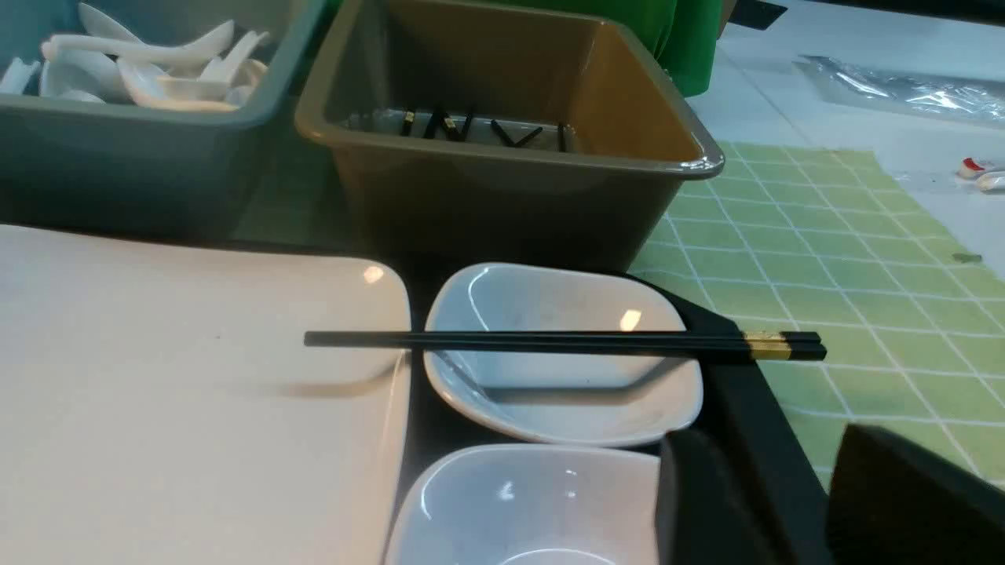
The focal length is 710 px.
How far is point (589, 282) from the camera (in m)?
0.36
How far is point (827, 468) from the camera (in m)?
0.33
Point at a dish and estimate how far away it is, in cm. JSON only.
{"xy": [500, 297], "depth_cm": 36.1}
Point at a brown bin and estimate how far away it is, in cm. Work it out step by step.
Pixel: (476, 201)
Endpoints: (296, 115), (722, 155)
Span in pixels = √((722 - 296)² + (155 - 115)²) = 428 px
Actual span ≈ 22.5 cm
Depth = focal length × actual span / span in pixels = 710 × 22.5 / 428 = 37.3 cm
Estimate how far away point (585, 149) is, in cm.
56.8
